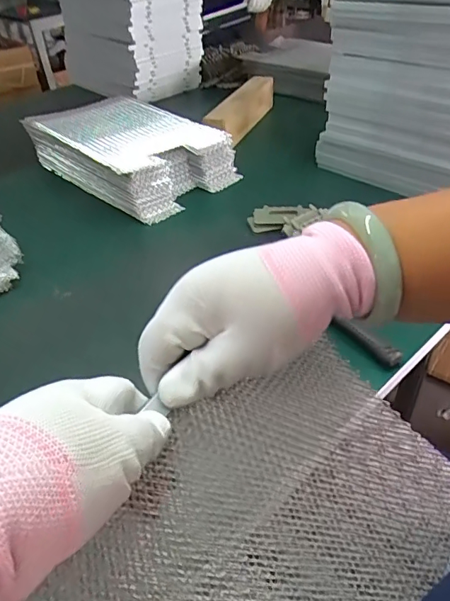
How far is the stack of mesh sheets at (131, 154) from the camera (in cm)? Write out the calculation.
Endpoints: (23, 119), (223, 189)
Physical size ≈ 37.4 cm
Apparent size = √((223 − 23)² + (189 − 119)²) = 212 px
Focal length ≈ 470 px
Depth = focal length × physical size ÷ apparent size = 470 × 37.4 ÷ 212 = 82.9 cm
